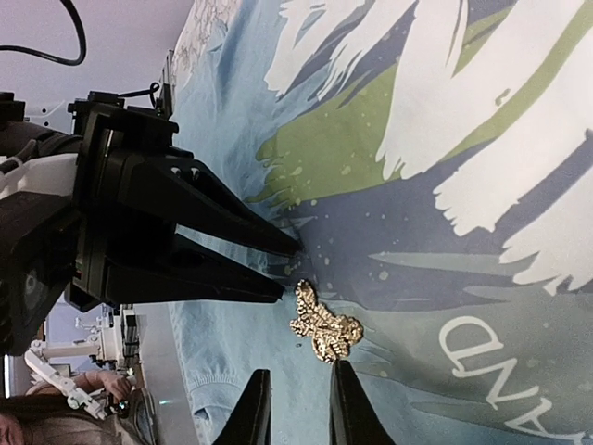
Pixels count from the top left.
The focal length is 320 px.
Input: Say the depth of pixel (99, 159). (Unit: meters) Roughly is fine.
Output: Approximately 0.12 meters
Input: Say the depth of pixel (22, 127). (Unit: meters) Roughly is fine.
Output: Approximately 0.15 meters
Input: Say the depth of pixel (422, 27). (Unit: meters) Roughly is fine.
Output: Approximately 0.09 meters
